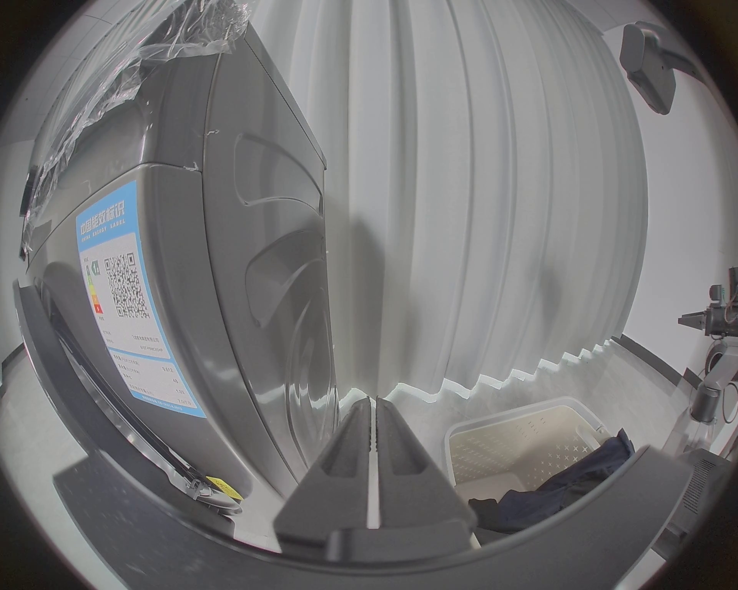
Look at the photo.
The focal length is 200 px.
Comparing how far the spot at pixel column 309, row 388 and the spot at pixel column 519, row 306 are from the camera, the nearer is the spot at pixel column 309, row 388.
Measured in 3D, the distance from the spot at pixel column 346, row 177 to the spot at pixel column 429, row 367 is 29.7 in.
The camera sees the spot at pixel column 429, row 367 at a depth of 30.1 in.
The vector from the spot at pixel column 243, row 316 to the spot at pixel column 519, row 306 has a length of 36.4 in.
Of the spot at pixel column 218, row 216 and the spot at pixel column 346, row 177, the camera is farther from the spot at pixel column 346, row 177.
